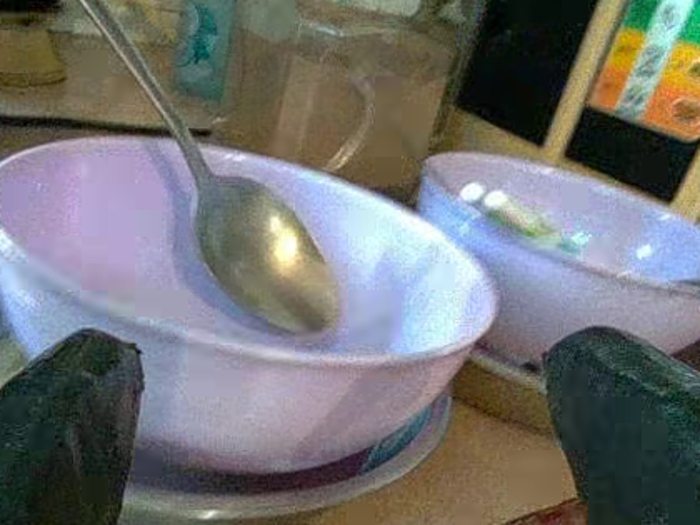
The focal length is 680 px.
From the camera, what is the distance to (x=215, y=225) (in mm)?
229

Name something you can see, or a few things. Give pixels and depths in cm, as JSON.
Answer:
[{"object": "spoon", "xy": [259, 259], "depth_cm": 22.6}]

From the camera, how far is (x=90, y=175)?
0.211 meters

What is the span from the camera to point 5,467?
5.8cm

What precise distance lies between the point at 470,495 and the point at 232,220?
0.396ft

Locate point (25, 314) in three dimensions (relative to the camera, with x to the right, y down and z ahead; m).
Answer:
(-0.074, 0.012, 0.146)

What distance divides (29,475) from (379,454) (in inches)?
4.90

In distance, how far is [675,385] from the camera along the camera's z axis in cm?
7.7

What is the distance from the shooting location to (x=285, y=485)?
0.164 m

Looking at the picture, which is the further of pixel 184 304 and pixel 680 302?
pixel 680 302

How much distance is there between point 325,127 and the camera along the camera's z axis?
0.383m

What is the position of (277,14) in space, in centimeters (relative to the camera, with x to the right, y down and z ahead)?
(-4.2, -13.9, 38.3)

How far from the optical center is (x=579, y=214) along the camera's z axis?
35.4cm

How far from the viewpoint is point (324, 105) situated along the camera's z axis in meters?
0.378

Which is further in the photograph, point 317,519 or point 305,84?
point 305,84

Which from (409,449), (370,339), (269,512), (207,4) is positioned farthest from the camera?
(207,4)

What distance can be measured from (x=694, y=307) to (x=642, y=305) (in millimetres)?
21
